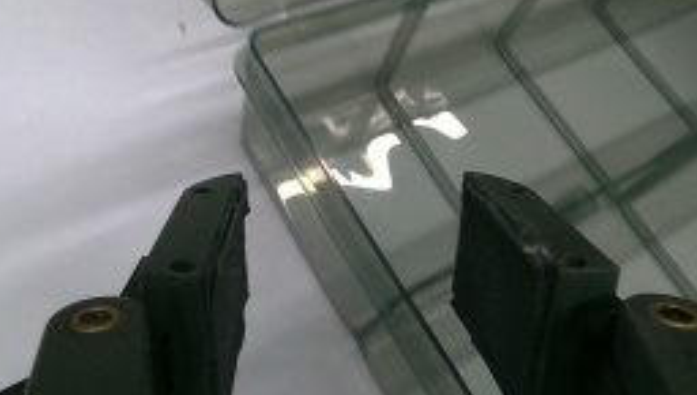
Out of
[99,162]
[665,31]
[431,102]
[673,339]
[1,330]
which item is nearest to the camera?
[673,339]

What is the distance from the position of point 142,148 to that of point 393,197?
0.226ft

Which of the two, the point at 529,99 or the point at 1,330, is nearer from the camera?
the point at 1,330

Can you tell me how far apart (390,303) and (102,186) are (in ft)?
0.27

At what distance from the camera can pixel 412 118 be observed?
0.18 meters

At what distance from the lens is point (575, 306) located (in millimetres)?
77

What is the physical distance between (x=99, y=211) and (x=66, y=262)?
0.050 feet

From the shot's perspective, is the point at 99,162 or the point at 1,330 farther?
the point at 99,162

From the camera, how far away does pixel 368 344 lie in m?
0.14

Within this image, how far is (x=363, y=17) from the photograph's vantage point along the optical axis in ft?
0.50

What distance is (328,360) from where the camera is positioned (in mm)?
141

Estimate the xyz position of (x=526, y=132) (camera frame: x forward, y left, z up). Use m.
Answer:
(0.188, -0.055, 0.020)

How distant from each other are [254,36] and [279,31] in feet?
0.04

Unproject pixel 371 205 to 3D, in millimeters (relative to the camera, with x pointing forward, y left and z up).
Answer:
(162, -6, -2)

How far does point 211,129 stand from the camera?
0.533 feet

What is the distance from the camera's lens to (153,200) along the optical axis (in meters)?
0.15

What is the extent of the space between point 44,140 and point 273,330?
7.7 centimetres

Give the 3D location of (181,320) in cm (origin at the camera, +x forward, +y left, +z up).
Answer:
(7.4, 2.2, -1.6)

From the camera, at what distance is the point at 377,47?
0.546ft

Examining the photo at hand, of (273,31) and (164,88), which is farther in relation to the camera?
(164,88)

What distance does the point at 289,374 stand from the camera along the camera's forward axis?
0.14 metres

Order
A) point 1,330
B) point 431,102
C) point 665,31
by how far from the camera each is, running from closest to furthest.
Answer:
point 1,330, point 431,102, point 665,31

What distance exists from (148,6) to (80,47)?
0.03 m
